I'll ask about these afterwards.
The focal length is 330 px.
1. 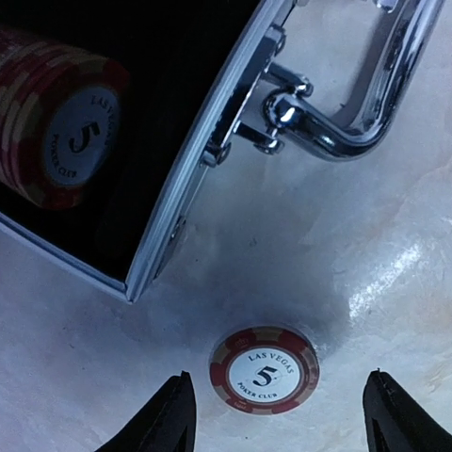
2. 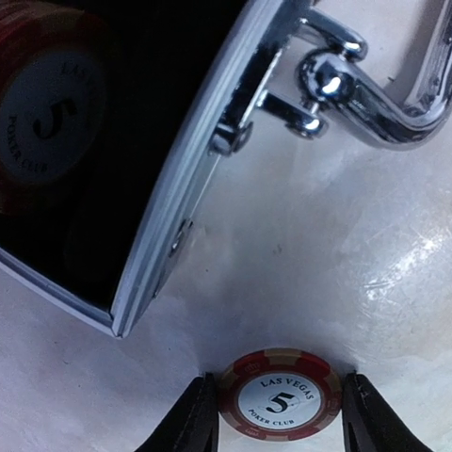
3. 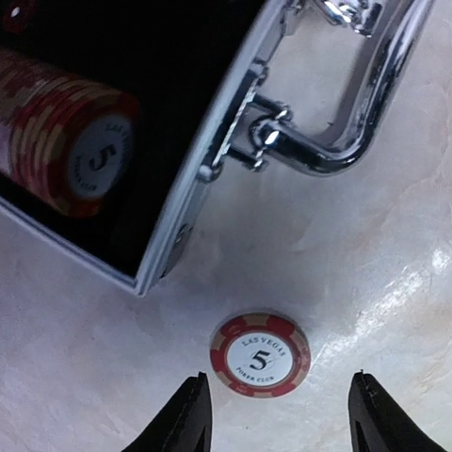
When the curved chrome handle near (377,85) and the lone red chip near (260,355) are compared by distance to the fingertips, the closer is the lone red chip.
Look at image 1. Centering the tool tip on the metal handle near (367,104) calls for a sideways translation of 1 inch to the right.
